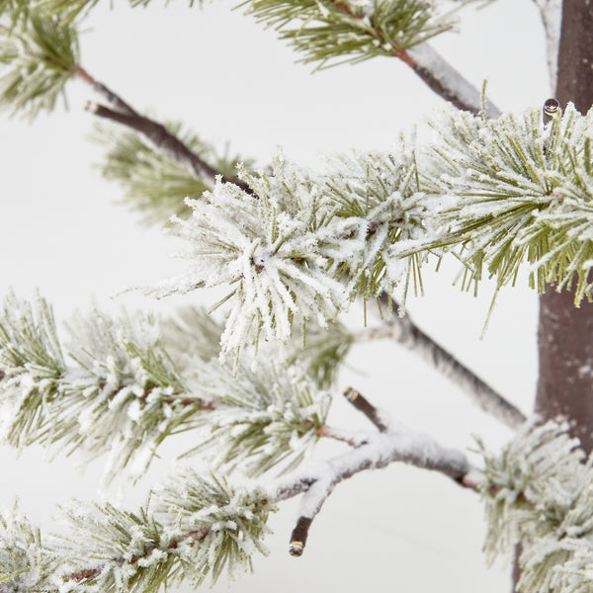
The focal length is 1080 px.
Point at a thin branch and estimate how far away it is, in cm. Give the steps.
Pixel: (370, 461)
Edges: (277, 500), (459, 451)
Size in pixels = √((459 − 277)² + (500 − 451)²) = 188 px
Actual size ≈ 8.7 cm
Depth = focal length × actual size ÷ size in pixels = 1080 × 8.7 ÷ 188 = 50.0 cm
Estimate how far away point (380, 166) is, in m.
0.399
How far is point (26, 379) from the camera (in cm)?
46.0
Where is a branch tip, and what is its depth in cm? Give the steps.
Pixel: (365, 407)
Edges: (345, 388), (386, 431)
Size in pixels = √((386 − 345)² + (431 − 388)²) = 59 px
Actual size ≈ 2.9 cm
Depth = focal length × actual size ÷ size in pixels = 1080 × 2.9 ÷ 59 = 53.1 cm
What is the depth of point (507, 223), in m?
0.382
